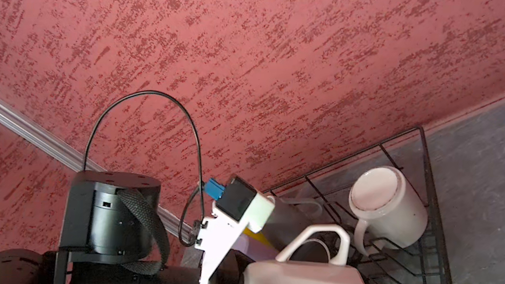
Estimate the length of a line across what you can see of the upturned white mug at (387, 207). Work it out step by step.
Real size ≈ 9.6 cm
Edges: (352, 213), (422, 203)
Size in pixels = √((422 − 352)² + (213 − 203)²) = 71 px
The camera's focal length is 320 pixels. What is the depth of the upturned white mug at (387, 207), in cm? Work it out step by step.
Distance from the camera = focal length × real size / size in pixels = 320 × 9.6 / 71 = 43.3 cm
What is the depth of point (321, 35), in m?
0.51
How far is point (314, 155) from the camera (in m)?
0.70
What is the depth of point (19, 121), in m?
0.79
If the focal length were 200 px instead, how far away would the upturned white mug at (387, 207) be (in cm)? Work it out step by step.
Distance from the camera = focal length × real size / size in pixels = 200 × 9.6 / 71 = 27.0 cm
